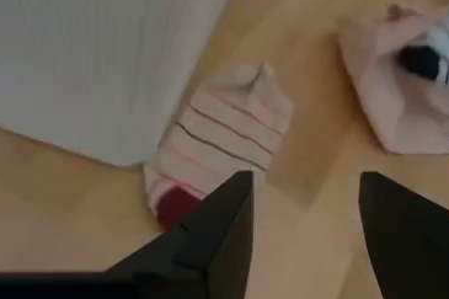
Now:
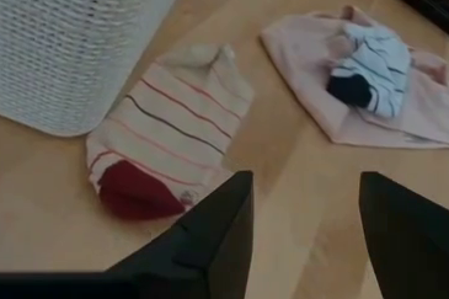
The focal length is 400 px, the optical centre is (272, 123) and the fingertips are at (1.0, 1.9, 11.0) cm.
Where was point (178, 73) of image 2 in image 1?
[222, 96]
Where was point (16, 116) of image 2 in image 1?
[81, 150]
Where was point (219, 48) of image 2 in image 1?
[259, 66]
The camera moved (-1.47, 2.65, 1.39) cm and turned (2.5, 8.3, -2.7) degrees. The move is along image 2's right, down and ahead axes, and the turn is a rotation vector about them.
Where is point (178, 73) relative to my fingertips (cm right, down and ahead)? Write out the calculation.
In image 1: (222, 96)
Lens distortion: small
With the camera's turn undone = (222, 96) rotated by (-2.5, -8.3, 2.7) degrees = (163, 109)
Parallax in y = 109 - 73 = 36 px
Pixels from centre = 109 - 123 = -14 px
Depth = (focal length * move down - pixels from centre * move ahead) / parallax = (400 * 2.65 - (-14) * 1.39) / 36 = (1060 - (-19.46)) / 36 = 1079.46 / 36 = 30.0 cm
Right of the camera = (x - centre x) * depth / focal length = (178 - 272) * 30.0 / 400 = -7.0 cm
Down from the camera = (y - centre y) * depth / focal length = (73 - 123) * 30.0 / 400 = -3.8 cm
From the fingertips = (right, down, depth) - fingertips = (-7.0, -3.8, 30.0) - (1.0, 1.9, 11.0) = (-8.0, -5.7, 19.0) cm
Would the fingertips close on that exact spot? no
